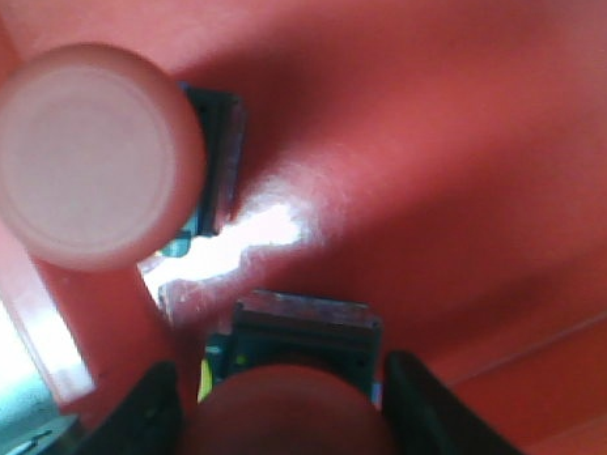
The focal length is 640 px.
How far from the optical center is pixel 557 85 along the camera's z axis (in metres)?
0.170

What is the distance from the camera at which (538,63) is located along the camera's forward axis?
0.558 ft

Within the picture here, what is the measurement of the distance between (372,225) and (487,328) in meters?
0.042

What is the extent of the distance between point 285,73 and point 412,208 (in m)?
0.049

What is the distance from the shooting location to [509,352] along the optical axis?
0.577 feet

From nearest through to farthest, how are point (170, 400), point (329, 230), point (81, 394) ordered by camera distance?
point (170, 400) → point (81, 394) → point (329, 230)

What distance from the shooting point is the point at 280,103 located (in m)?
0.172

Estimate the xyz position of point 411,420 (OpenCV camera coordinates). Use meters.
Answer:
(0.016, 0.028, 0.095)

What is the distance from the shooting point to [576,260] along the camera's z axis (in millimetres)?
173

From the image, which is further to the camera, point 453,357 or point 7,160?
point 453,357

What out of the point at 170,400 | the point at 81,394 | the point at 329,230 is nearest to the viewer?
the point at 170,400

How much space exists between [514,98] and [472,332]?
2.48 inches

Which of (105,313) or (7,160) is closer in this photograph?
(7,160)

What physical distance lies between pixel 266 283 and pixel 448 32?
0.082 meters

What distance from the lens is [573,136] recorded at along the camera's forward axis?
0.171m

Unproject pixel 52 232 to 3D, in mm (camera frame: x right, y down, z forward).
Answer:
(-42, 1, 106)

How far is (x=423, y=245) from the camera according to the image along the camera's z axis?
174mm

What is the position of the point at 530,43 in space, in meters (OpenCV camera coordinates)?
(0.059, -0.048, 0.170)

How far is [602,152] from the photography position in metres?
0.171

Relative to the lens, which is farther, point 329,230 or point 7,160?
point 329,230

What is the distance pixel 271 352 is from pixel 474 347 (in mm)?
80

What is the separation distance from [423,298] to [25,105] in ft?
0.367

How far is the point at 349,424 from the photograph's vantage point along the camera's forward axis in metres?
0.093
